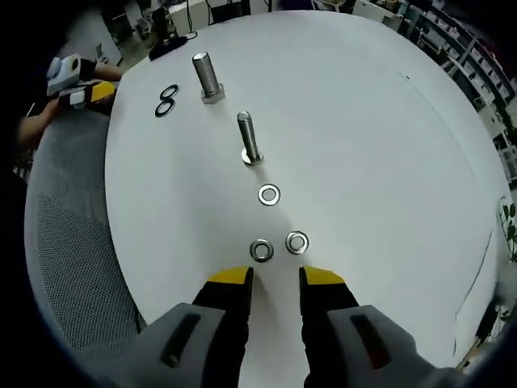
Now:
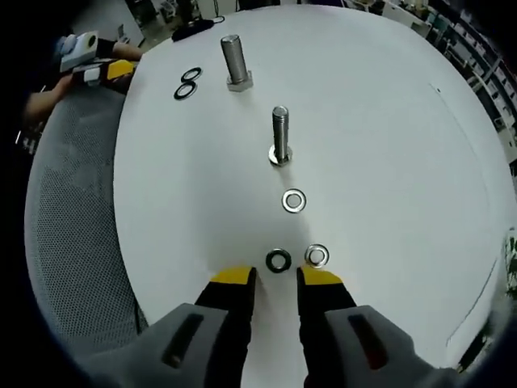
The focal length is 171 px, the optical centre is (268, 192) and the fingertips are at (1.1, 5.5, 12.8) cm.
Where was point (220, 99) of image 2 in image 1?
[196, 112]
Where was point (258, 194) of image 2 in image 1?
[236, 192]
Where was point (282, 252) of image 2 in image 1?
[264, 242]
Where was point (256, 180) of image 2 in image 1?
[233, 180]
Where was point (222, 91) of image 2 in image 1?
[197, 105]
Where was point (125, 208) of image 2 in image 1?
[118, 218]
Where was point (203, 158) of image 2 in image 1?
[185, 167]
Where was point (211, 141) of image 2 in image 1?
[191, 150]
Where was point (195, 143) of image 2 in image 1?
[177, 154]
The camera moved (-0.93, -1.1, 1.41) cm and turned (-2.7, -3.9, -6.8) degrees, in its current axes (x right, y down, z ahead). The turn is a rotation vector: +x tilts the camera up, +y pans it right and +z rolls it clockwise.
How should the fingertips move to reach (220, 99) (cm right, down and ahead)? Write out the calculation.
Same point in image 1: (196, 112)
Lens distortion: too large to triangulate
Estimated depth ≈ 16.7 cm
Right of the camera ≈ -5.4 cm
Down from the camera ≈ -10.5 cm
Offset = (right, down, depth) − fingertips = (-5.4, -10.5, 16.7) − (1.1, 5.5, 12.8) = (-6.5, -16.0, 3.9) cm
Would closing now pinch that exact spot? no
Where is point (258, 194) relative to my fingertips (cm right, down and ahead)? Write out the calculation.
Same point in image 1: (236, 192)
Lens distortion: small
Corrected for the turn = (236, 192) rotated by (2.7, 3.9, 6.8) degrees = (249, 181)
Shift in y = 181 − 194 = -13 px
Pixels from centre = 181 − 192 = -11 px
Depth = (focal length × move down − pixels from centre × move ahead) ÷ shift = (171 × (-1.1) − (-11) × 1.41) ÷ (-13) = (-188.1 − (-15.51)) ÷ (-13) = -172.59 ÷ (-13) = 13.3 cm
Right of the camera = (x − centre x) × depth ÷ focal length = (258 − 268) × 13.3 ÷ 171 = -0.8 cm
Down from the camera = (y − centre y) × depth ÷ focal length = (194 − 192) × 13.3 ÷ 171 = 0.2 cm
Offset = (right, down, depth) − fingertips = (-0.8, 0.2, 13.3) − (1.1, 5.5, 12.8) = (-1.9, -5.3, 0.5) cm
Would closing now pinch that exact spot? no
